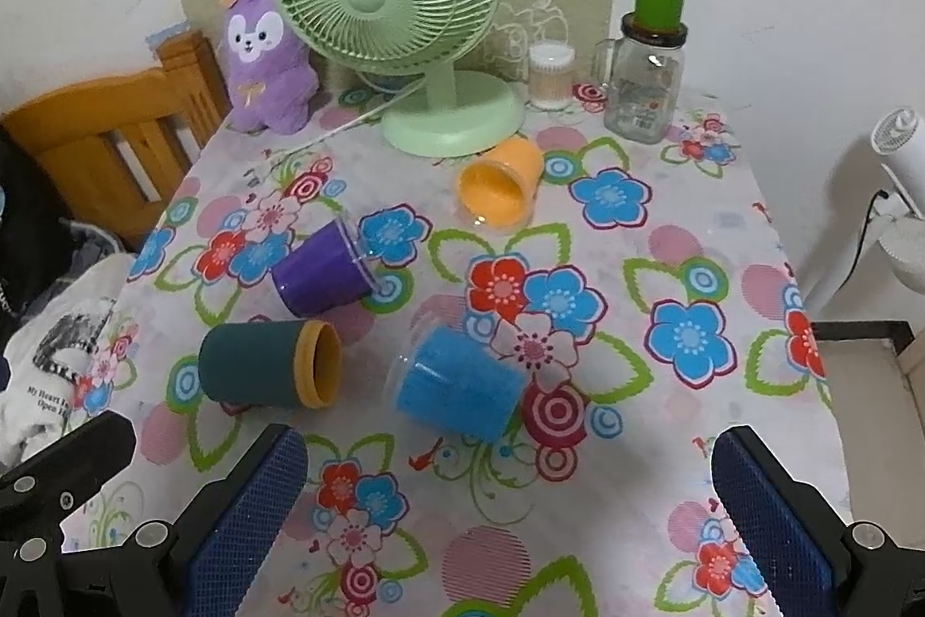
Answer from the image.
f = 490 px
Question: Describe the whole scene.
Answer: A table with a colorful floral tablecloth holds several cups lying on their sides. Behind them are a light green fan, a purple plush toy and a glass jar with a handle. A wooden chair stands to the left, and two gripper fingers reach in from the bottom of the view.

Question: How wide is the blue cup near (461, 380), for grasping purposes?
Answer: 3.0 in.

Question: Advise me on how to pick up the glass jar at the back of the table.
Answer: Grip it gently but firmly around its body and keep it upright, since glass can break if dropped or squeezed too hard.

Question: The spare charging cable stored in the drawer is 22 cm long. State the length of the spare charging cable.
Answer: 22 cm

